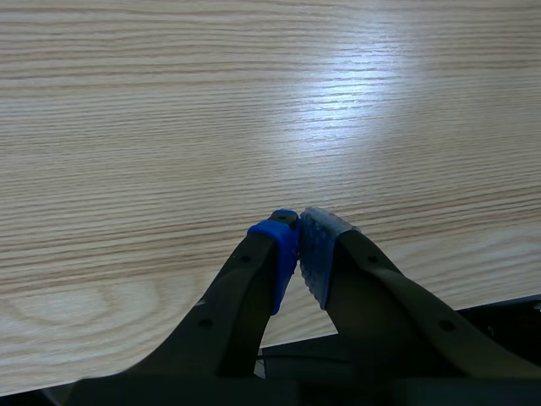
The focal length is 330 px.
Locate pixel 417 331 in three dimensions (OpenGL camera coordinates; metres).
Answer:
(0.029, -0.024, -0.066)

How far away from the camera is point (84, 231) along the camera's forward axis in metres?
0.138

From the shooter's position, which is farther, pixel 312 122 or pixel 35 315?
pixel 312 122

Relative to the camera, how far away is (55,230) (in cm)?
13.6

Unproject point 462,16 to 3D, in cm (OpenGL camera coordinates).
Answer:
(10.9, 11.1, -18.8)

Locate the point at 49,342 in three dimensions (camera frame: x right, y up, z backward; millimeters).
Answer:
(-88, -52, -129)

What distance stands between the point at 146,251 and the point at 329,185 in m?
0.087

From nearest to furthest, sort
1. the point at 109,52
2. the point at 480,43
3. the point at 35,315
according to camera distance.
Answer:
the point at 35,315 < the point at 109,52 < the point at 480,43

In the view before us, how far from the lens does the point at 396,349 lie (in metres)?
0.074

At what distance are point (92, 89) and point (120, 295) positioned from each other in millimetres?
93

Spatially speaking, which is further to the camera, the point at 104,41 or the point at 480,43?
the point at 480,43

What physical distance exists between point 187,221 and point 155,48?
8.5cm

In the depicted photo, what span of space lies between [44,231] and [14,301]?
2.9 centimetres

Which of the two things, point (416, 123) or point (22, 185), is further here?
point (416, 123)

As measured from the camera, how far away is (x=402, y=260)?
15.7cm

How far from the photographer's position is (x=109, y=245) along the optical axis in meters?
0.139

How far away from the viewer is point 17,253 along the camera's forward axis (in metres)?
0.133

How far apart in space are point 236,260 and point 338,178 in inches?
3.33

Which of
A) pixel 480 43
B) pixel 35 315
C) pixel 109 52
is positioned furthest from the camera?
pixel 480 43

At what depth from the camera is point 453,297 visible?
157 mm

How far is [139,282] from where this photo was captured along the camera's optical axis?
0.453 ft

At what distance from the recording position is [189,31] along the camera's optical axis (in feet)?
0.530

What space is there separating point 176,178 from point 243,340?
93 millimetres
